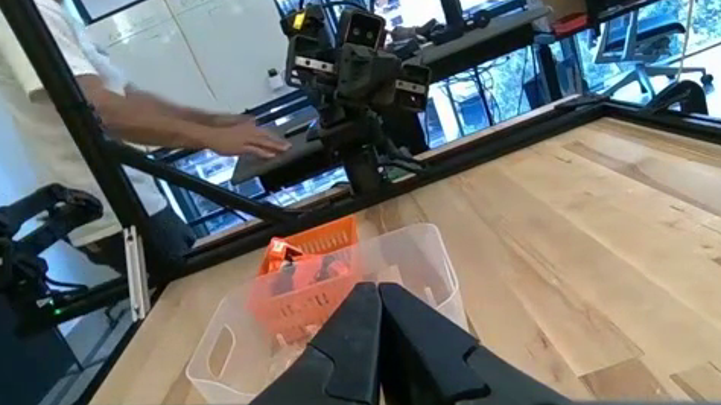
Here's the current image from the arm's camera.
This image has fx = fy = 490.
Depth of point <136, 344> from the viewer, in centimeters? 60.2
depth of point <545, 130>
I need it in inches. 29.8
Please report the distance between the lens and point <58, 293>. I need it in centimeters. 82.1
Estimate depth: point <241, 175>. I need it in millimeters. 1088
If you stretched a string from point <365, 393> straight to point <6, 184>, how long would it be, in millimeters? 3517
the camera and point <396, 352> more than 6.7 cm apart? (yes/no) Yes
